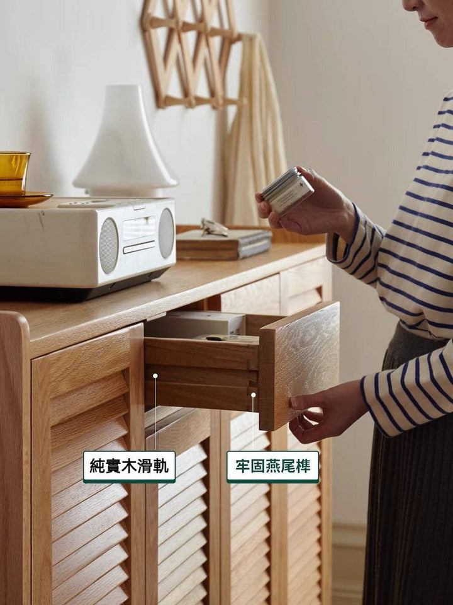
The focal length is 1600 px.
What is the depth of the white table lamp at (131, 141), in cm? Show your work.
Edges: (125, 85), (125, 196)
Real size ~ 21.5 cm
Apparent size = 196 - 85 = 111 px
Depth = focal length * real size / apparent size = 1600 * 21.5 / 111 = 309.9 cm
